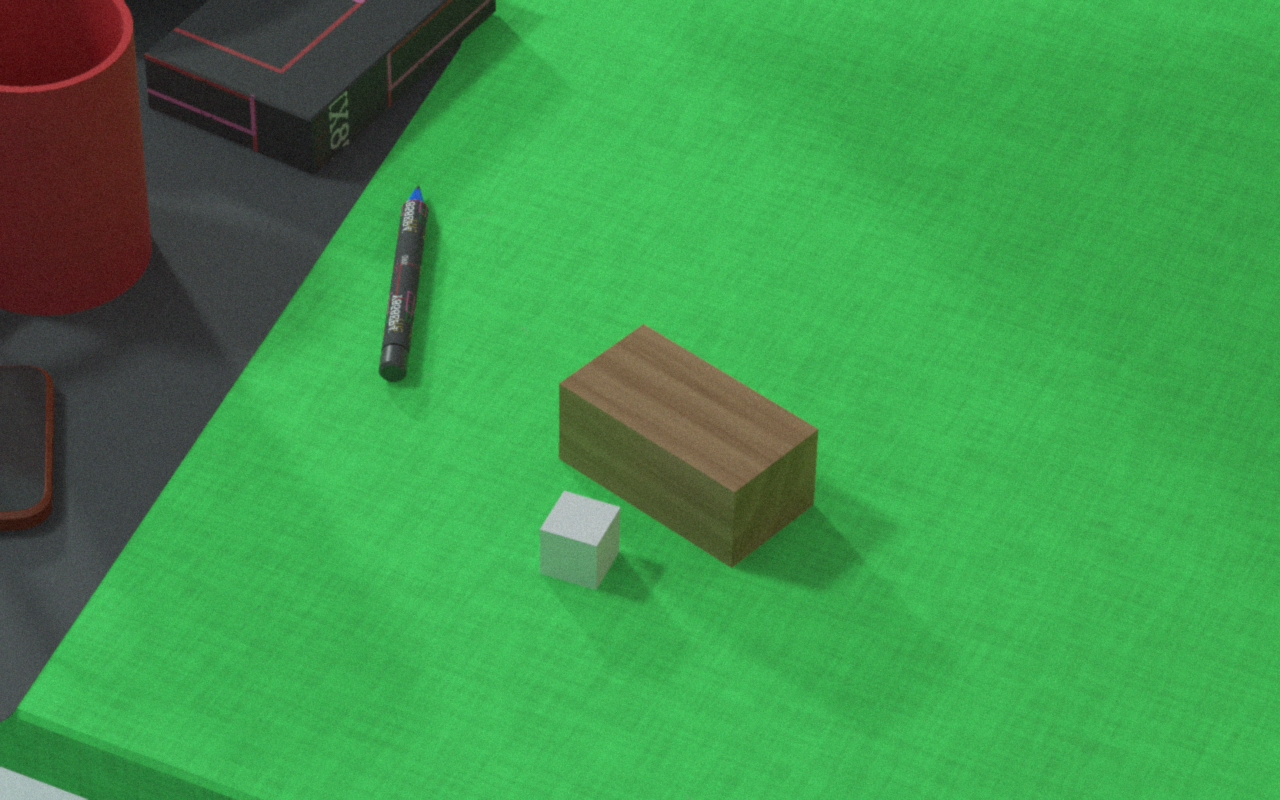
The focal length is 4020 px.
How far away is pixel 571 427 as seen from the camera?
1.299 metres

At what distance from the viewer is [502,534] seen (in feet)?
4.221

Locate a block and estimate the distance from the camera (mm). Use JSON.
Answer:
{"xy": [687, 444], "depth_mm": 1271}

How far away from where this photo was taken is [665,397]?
1288mm

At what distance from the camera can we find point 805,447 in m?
1.276

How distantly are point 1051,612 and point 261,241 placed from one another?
31.6 cm

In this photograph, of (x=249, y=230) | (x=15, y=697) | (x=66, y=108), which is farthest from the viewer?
(x=249, y=230)

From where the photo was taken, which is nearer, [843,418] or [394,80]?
[843,418]

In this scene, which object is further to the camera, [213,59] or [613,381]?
[213,59]

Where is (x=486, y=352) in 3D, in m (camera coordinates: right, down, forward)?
(-0.052, -0.016, 1.353)

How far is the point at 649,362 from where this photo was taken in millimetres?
1300

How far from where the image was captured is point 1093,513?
1298 millimetres

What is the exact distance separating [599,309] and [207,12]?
19.7cm

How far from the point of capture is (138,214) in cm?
136.3

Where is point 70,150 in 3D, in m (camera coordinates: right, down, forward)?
(-0.187, -0.082, 1.320)

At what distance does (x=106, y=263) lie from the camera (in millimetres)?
1358

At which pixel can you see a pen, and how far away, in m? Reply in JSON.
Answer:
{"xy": [404, 288], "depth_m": 1.362}

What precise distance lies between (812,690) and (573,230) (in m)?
0.235

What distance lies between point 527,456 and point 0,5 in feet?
0.777
